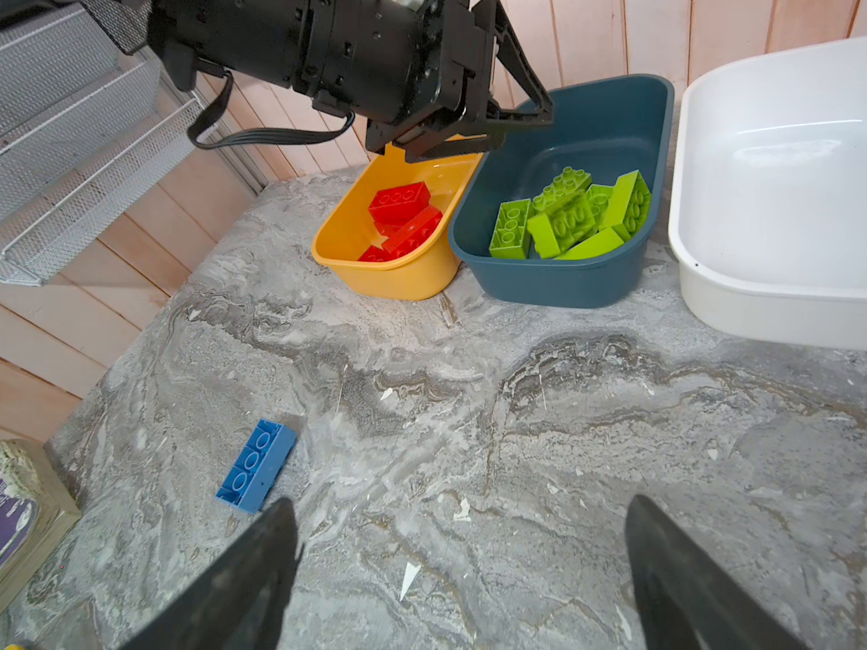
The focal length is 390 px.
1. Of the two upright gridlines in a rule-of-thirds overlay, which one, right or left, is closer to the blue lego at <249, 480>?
left
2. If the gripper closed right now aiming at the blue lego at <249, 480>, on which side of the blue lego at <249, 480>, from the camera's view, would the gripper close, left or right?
right
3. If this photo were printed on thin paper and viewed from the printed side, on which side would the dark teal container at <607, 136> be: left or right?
right
